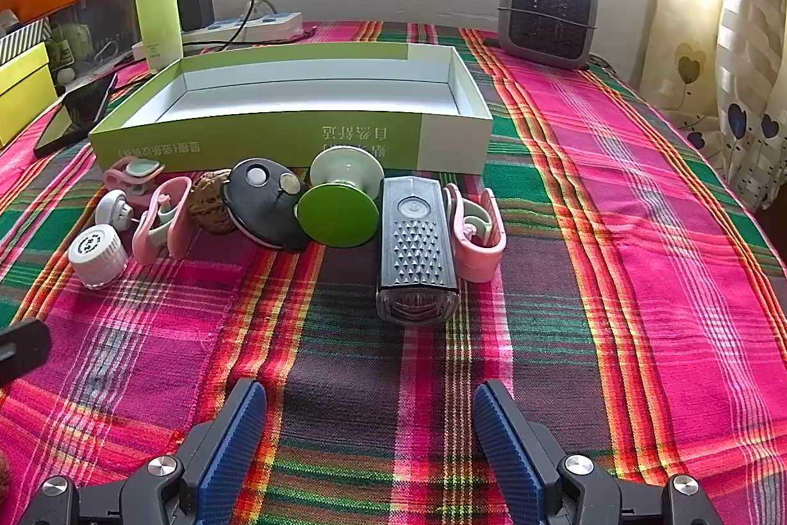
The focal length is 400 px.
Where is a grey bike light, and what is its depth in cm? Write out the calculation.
Pixel: (416, 249)
Edge pixels: (380, 250), (451, 250)
Apparent span = 451 - 380 = 71 px
Physical span ≈ 2.5 cm
Distance from the camera = focal length * physical span / apparent span = 400 * 2.5 / 71 = 14.1 cm
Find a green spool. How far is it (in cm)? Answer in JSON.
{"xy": [340, 208], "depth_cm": 15.3}
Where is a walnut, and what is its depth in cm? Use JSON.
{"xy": [212, 201], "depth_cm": 16.0}
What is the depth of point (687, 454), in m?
0.100
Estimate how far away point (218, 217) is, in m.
0.164
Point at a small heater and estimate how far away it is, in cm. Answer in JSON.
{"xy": [548, 15], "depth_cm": 33.6}
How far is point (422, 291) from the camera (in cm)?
12.8
